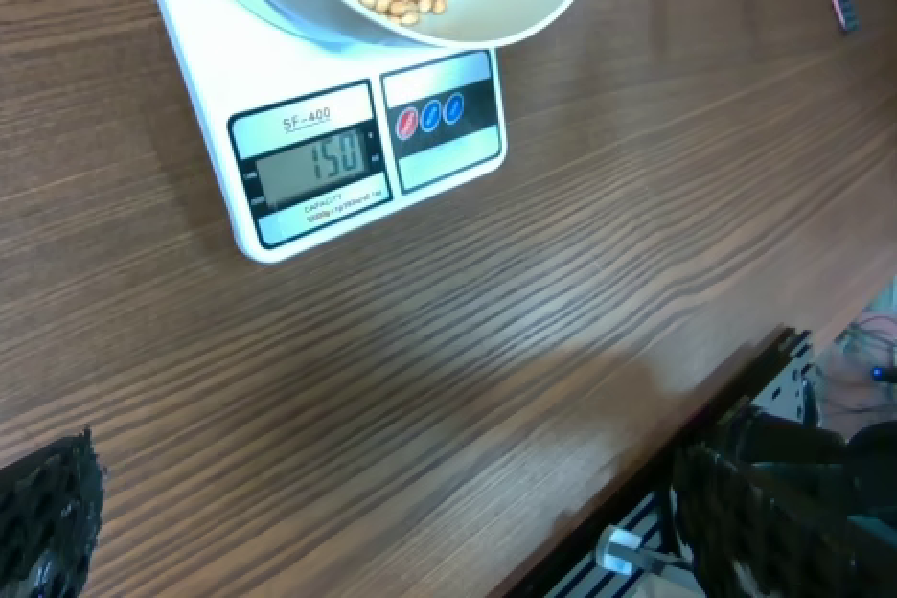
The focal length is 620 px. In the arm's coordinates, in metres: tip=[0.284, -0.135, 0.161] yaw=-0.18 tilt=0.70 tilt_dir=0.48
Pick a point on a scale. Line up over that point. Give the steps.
Scale: pixel (353, 127)
Where the gripper would land: (151, 319)
Error right in the picture ~ 0.079 m
Error up in the picture ~ 0.079 m
Picture right, in the arm's axes = (cos(yaw), sin(yaw)) = (cos(-0.18), sin(-0.18)) = (0.984, -0.179)
Picture up, in the arm's axes = (-sin(yaw), cos(yaw)) = (0.179, 0.984)
Move = error right * picture right + error up * picture up = 0.079 * (0.984, -0.179) + 0.079 * (0.179, 0.984) = (0.092, 0.064) m
New position = tip + move = (0.284, -0.135) + (0.092, 0.064) = (0.376, -0.071) m
Length of the move = sqrt(0.092**2 + 0.064**2) = 0.112 m
Lined up to begin with (within 0.02 m)? 0.112 >= 0.02, so no
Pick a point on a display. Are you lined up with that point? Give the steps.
Display: pixel (315, 165)
Where the gripper would land: (151, 319)
Error right in the picture ~ 0.062 m
Error up in the picture ~ 0.062 m
Picture right, in the arm's axes = (cos(yaw), sin(yaw)) = (cos(-0.18), sin(-0.18)) = (0.984, -0.179)
Picture up, in the arm's axes = (-sin(yaw), cos(yaw)) = (0.179, 0.984)
Move = error right * picture right + error up * picture up = 0.062 * (0.984, -0.179) + 0.062 * (0.179, 0.984) = (0.072, 0.050) m
New position = tip + move = (0.284, -0.135) + (0.072, 0.050) = (0.356, -0.085) m
Length of the move = sqrt(0.072**2 + 0.050**2) = 0.088 m
Lined up (within 0.02 m)? 0.088 >= 0.02, so no
